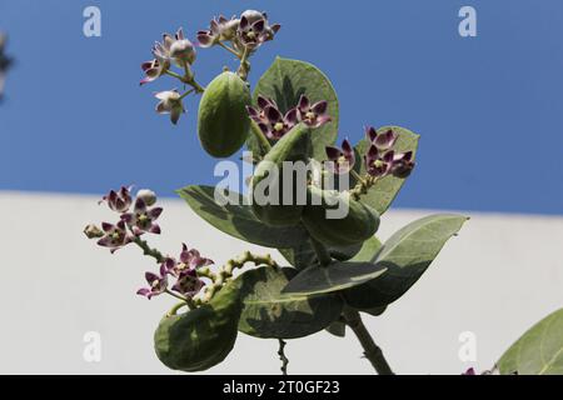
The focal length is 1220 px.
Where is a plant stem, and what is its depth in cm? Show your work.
Location: (232, 268)
Opposite edges: (202, 299), (268, 254)
Size in the image = √((268 − 202)² + (299 − 254)²) = 80 px
Physical size ≈ 6.8 cm
Distance = focal length × physical size / size in the image = 1220 × 6.8 / 80 = 103.7 cm
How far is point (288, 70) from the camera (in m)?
1.06
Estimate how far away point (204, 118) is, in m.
0.98
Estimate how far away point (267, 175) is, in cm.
91.9
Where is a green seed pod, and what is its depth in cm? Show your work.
Location: (274, 179)
Opposite edges: (269, 224), (299, 124)
Size in the image = √((299 − 269)² + (224 − 124)²) = 104 px
Physical size ≈ 7.9 cm
Distance = focal length × physical size / size in the image = 1220 × 7.9 / 104 = 92.7 cm
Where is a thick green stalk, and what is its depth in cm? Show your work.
Location: (367, 343)
Opposite edges: (345, 308), (387, 374)
Size in the image = √((387 − 345)² + (374 − 308)²) = 78 px
Physical size ≈ 6.5 cm
Distance = focal length × physical size / size in the image = 1220 × 6.5 / 78 = 101.7 cm
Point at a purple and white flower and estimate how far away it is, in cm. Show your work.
Location: (254, 30)
Opposite edges: (234, 45), (267, 20)
Size in the image = √((267 − 234)² + (45 − 20)²) = 41 px
Physical size ≈ 3.4 cm
Distance = focal length × physical size / size in the image = 1220 × 3.4 / 41 = 101.2 cm
